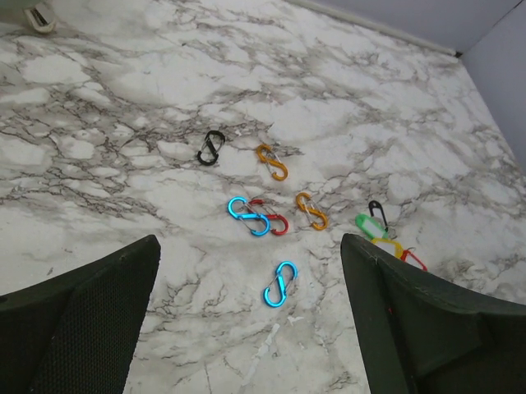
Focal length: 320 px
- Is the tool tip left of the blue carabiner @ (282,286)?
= Yes
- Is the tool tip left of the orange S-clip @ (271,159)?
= Yes
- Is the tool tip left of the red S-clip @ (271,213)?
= Yes
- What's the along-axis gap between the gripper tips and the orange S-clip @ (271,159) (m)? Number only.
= 0.211
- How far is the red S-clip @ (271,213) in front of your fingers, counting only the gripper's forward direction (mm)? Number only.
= 141
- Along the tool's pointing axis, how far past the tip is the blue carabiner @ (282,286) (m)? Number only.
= 0.061
